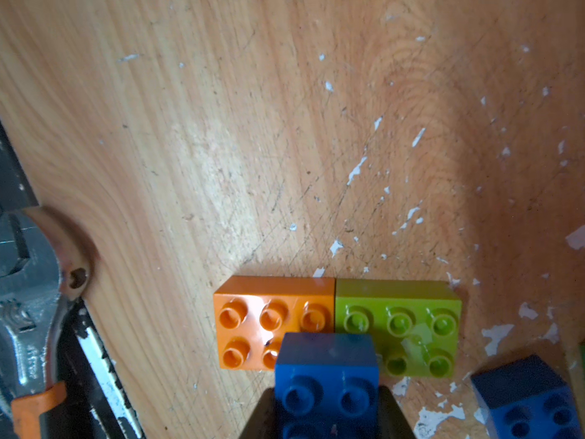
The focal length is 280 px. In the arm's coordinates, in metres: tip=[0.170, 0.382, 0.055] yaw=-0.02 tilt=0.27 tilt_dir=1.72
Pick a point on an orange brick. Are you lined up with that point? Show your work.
Orange brick: at (262, 307)
Where the gripper would land: (329, 404)
Gap right in the picture: about -0.027 m
Gap up in the picture: about 0.023 m
Picture right, in the arm's axes = (cos(yaw), sin(yaw)) = (cos(-0.02), sin(-0.02)) = (1.000, -0.020)
Picture up, in the arm's axes = (-sin(yaw), cos(yaw)) = (0.020, 1.000)
Move = gap right * picture right + gap up * picture up = -0.027 * (1.000, -0.020) + 0.023 * (0.020, 1.000) = (-0.027, 0.024) m
New position = tip + move = (0.170, 0.382) + (-0.027, 0.024) = (0.143, 0.406) m
Distance to move = sqrt((-0.027)^2 + 0.024^2) = 0.036 m
Lined up (within 0.02 m)? 0.036 >= 0.02, so no
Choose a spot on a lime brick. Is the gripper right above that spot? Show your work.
Lime brick: at (408, 313)
Where the gripper would land: (329, 404)
Gap right in the picture: about 0.030 m
Gap up in the picture: about 0.023 m
Picture right, in the arm's axes = (cos(yaw), sin(yaw)) = (cos(-0.02), sin(-0.02)) = (1.000, -0.020)
Picture up, in the arm's axes = (-sin(yaw), cos(yaw)) = (0.020, 1.000)
Move = gap right * picture right + gap up * picture up = 0.030 * (1.000, -0.020) + 0.023 * (0.020, 1.000) = (0.030, 0.022) m
New position = tip + move = (0.170, 0.382) + (0.030, 0.022) = (0.200, 0.404) m
Distance to move = sqrt(0.030^2 + 0.022^2) = 0.037 m
Lined up (within 0.02 m)? 0.037 >= 0.02, so no
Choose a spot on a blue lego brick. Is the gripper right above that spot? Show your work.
Blue lego brick: at (525, 398)
Where the gripper would land: (329, 404)
Gap right in the picture: about 0.078 m
Gap up in the picture: about -0.009 m, after correcting for the viewing angle (in raw pixels, the point is above the landing spot)
Picture right, in the arm's axes = (cos(yaw), sin(yaw)) = (cos(-0.02), sin(-0.02)) = (1.000, -0.020)
Picture up, in the arm's axes = (-sin(yaw), cos(yaw)) = (0.020, 1.000)
Move = gap right * picture right + gap up * picture up = 0.078 * (1.000, -0.020) + (-0.009) * (0.020, 1.000) = (0.078, -0.011) m
New position = tip + move = (0.170, 0.382) + (0.078, -0.011) = (0.248, 0.371) m
Distance to move = sqrt(0.078^2 + (-0.011)^2) = 0.079 m
Lined up (within 0.02 m)? 0.079 >= 0.02, so no
